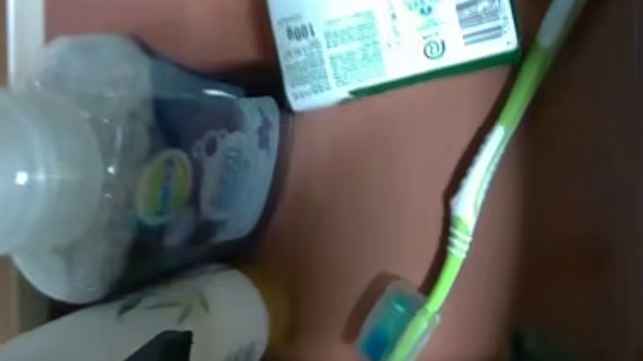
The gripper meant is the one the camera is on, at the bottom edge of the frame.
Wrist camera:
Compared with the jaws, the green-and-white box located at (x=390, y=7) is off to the right.
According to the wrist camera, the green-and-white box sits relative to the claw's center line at 0.035m up.
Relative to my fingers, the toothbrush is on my right.
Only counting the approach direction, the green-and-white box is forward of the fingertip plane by 0.129m.
